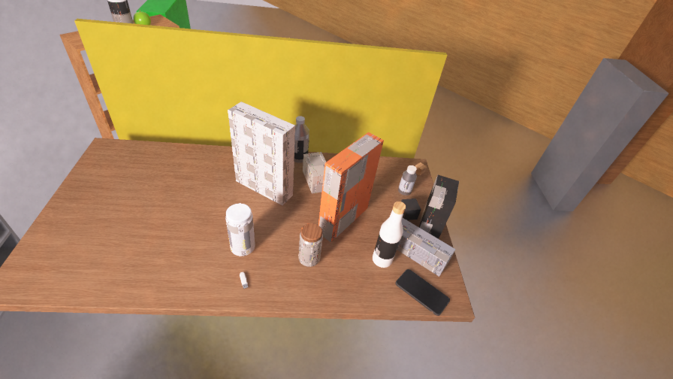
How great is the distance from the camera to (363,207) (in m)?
1.198

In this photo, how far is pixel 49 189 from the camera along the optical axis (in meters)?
2.333

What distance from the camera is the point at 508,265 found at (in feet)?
7.480

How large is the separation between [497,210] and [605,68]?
1088 millimetres

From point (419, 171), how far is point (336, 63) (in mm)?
497

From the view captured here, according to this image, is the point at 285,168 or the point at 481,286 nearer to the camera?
the point at 285,168

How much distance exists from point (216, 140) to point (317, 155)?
1.736 feet

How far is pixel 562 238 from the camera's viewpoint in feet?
8.171

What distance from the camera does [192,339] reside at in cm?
176.7

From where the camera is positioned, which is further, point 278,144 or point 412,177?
point 412,177

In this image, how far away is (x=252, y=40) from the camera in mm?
1273

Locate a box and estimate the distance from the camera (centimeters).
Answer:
(263,152), 109.7 centimeters

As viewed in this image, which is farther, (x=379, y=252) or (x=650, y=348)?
(x=650, y=348)

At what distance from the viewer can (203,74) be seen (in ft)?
4.449

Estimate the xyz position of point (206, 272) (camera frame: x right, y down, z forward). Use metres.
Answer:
(-0.351, 0.225, 1.004)

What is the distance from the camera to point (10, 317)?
1751 mm

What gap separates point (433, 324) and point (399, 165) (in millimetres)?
1001

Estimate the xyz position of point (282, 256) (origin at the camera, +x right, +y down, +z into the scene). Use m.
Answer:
(-0.157, 0.193, 1.066)
